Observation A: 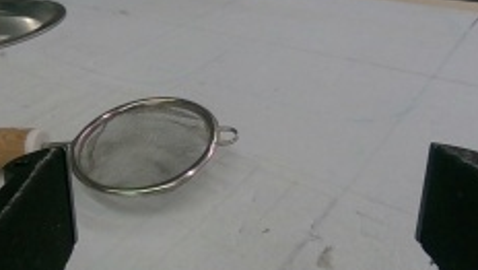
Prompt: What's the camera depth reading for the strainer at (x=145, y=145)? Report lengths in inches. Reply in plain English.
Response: Looks like 9.1 inches.

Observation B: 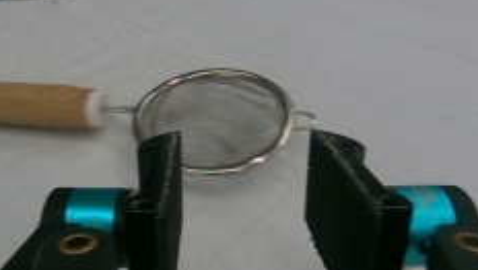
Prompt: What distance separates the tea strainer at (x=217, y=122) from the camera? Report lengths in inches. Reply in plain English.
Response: Roughly 8.6 inches from the viewpoint.

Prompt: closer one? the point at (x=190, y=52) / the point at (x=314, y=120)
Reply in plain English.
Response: The point at (x=314, y=120) is nearer the lens.

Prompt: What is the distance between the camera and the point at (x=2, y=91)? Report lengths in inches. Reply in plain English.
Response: Around 7.9 inches.

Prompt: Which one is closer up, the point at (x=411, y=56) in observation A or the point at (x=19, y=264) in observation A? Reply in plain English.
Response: The point at (x=19, y=264) in observation A is nearer the lens.

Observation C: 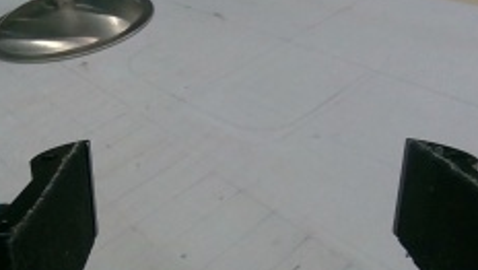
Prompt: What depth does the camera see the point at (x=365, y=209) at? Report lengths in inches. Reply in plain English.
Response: Estimated at 7.8 inches.

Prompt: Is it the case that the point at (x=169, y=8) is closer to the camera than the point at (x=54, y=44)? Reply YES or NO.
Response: NO

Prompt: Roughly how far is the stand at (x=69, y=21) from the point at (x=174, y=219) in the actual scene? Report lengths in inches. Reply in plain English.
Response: Just about 9.4 inches.

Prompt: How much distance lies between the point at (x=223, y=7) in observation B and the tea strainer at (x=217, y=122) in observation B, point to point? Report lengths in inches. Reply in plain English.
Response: 5.8 inches

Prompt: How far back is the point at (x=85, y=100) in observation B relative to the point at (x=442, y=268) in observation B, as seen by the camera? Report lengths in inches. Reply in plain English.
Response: Around 5.2 inches deeper.

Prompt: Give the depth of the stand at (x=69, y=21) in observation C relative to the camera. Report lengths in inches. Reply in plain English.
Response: 14.2 inches or so.

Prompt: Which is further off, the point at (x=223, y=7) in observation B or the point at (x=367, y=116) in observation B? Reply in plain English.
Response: The point at (x=223, y=7) in observation B sits farther back.

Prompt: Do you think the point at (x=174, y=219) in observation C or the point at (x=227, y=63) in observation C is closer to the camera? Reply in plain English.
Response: The point at (x=174, y=219) in observation C sits closer.

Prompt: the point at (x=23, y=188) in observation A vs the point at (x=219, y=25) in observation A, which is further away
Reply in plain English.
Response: I think the point at (x=219, y=25) in observation A.

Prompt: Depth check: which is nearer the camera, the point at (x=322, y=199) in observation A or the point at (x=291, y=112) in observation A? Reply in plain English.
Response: The point at (x=322, y=199) in observation A is closest.

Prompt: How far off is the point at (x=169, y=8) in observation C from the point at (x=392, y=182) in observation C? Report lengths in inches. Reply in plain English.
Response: Estimated: 10.3 inches.

